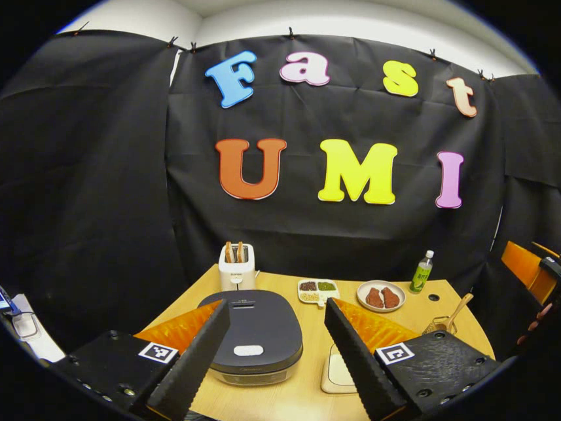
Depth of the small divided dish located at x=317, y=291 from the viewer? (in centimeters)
72.1 cm
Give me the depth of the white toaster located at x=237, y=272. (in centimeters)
60.8 cm
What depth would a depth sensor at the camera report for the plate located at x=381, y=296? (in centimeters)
65.9 cm
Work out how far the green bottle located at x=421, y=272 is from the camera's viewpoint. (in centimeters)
63.1 cm
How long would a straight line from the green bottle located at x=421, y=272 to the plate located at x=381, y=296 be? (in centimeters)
18.9 cm
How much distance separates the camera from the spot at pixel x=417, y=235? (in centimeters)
80.7 cm
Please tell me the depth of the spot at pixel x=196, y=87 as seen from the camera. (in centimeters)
83.2 cm
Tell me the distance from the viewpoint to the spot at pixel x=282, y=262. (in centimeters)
94.3 cm
